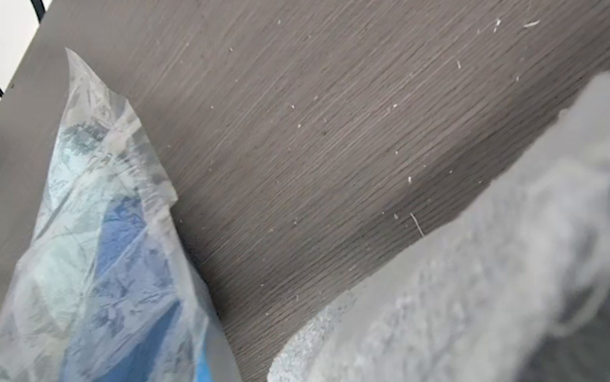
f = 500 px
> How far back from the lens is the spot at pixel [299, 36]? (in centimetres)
About 34.7 cm.
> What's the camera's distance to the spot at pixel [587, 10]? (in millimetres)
About 211 mm.
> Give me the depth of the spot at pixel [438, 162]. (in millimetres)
About 263 mm.
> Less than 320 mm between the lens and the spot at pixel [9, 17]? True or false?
False.
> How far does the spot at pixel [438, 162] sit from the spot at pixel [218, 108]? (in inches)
About 8.1 in.
